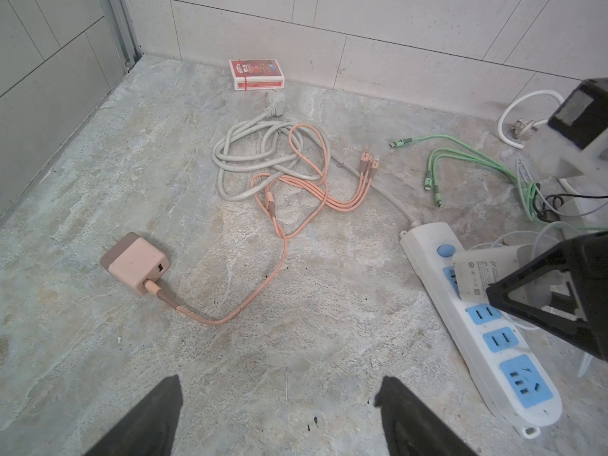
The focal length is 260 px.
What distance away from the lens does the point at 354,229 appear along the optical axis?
1.084ft

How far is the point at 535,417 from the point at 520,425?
0.014 meters

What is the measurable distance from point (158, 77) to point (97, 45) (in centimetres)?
11.9

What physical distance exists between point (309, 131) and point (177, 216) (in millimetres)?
232

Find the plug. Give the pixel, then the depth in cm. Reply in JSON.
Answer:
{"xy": [486, 273], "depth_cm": 24.7}

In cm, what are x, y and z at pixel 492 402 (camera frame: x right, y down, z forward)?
(17.0, 14.9, 24.3)

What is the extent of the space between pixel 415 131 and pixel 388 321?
33.0cm

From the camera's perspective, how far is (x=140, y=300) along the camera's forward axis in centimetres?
23.5

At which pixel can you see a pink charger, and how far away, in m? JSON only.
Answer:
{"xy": [134, 263], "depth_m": 0.227}

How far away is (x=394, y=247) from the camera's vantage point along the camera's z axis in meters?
0.326

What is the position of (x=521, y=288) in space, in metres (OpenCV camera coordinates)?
(0.167, 0.044, 0.213)

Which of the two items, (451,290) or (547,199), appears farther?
(547,199)

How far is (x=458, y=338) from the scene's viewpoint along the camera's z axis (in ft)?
0.884

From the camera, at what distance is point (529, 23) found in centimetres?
45.2

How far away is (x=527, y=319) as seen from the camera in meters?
0.202

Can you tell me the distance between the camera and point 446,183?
16.15 inches

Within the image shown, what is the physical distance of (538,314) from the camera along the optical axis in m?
0.197
